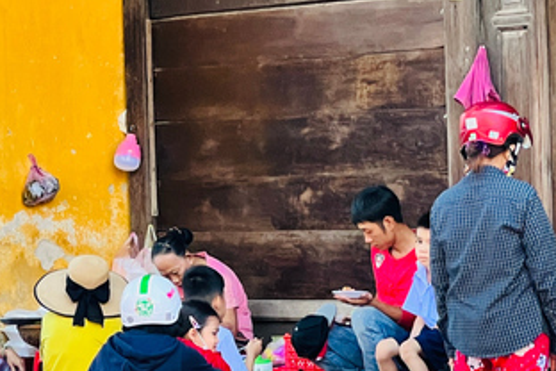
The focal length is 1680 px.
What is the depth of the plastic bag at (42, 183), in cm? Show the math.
Endpoints: (33, 155), (33, 207)
True size ≈ 33.8 cm
Size in the image = 207 - 155 = 52 px
Distance = focal length · true size / size in the image = 1680 · 33.8 / 52 = 1092.0 cm
